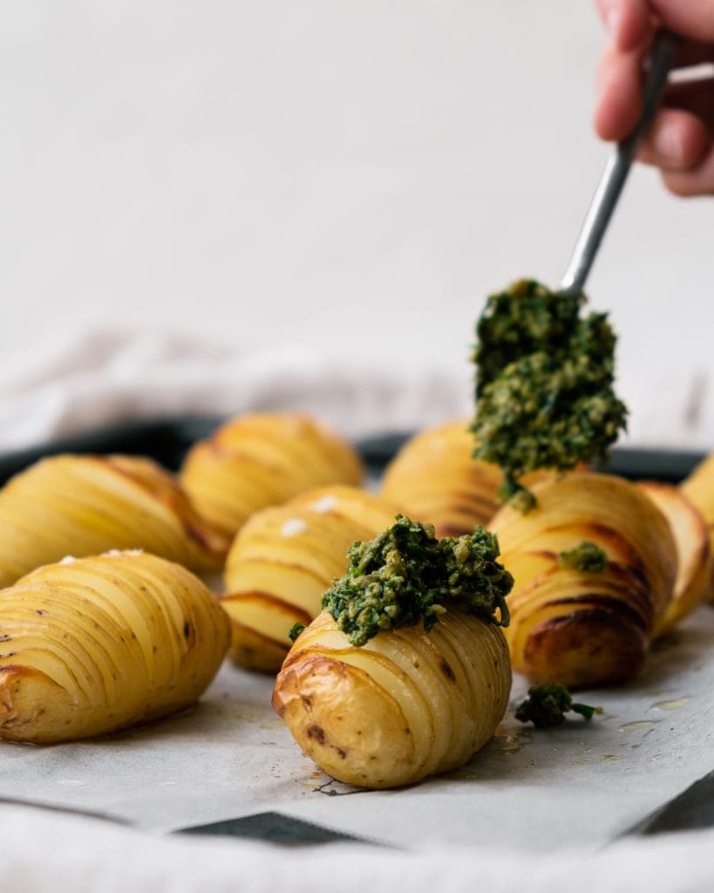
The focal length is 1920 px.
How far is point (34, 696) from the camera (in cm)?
37.3
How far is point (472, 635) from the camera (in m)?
0.36
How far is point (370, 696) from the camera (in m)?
0.35
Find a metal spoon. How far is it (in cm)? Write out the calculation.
Position in the image: (618, 168)
Opposite edges: (567, 293), (672, 34)
Apparent span = √((672 − 567)² + (293 − 34)²) = 279 px
True span ≈ 6.8 cm
Distance from the camera = focal length × true span / apparent span = 1920 × 6.8 / 279 = 46.8 cm
